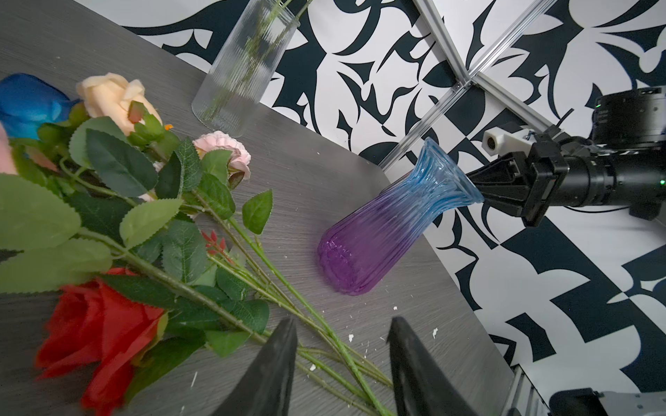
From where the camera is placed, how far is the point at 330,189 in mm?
538

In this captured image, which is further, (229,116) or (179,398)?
(229,116)

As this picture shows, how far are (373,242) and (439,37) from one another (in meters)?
0.639

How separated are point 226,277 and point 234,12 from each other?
49.5 centimetres

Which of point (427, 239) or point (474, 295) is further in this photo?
point (427, 239)

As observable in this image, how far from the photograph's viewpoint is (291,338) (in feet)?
0.293

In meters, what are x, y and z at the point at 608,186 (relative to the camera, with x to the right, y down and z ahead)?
(0.314, -0.022, 0.254)

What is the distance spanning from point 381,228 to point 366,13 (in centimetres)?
52.8

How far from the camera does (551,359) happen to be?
23.10 inches

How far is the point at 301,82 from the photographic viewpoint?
615mm

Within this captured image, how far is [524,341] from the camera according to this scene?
24.70 inches

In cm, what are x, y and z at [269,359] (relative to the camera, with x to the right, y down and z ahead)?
(-1.8, 4.2, 7.2)

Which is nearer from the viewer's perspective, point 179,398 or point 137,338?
point 137,338

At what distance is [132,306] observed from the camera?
0.481 ft

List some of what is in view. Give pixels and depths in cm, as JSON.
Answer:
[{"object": "red rose", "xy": [102, 325], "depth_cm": 13.1}]

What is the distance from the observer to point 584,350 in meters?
0.549

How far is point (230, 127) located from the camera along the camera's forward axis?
39.8cm

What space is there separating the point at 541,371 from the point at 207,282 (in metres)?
0.820
